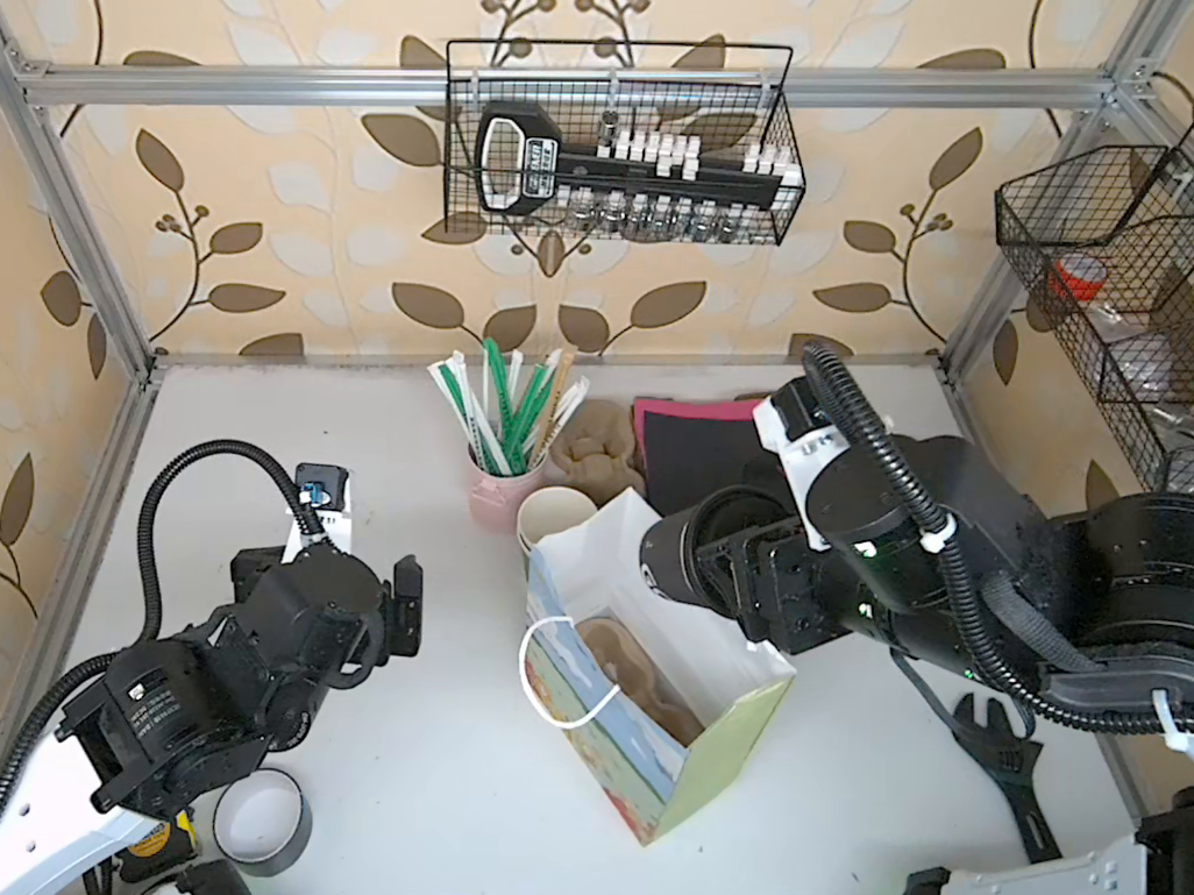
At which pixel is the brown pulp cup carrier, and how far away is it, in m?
(626, 661), 0.906 m
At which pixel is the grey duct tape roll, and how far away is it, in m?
(262, 821), 0.841 m
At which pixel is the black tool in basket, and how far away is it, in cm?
(520, 162), 85.7 cm
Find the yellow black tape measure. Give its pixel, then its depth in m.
(158, 849), 0.795 m
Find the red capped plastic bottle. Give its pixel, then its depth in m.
(1077, 275), 0.889 m
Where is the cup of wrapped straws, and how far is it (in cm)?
(506, 412), 99.1 cm
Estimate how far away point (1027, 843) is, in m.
0.820
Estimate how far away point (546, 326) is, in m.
1.218
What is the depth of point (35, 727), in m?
0.443
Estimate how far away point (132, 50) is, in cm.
92.6
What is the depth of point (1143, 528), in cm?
34.1
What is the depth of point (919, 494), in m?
0.343
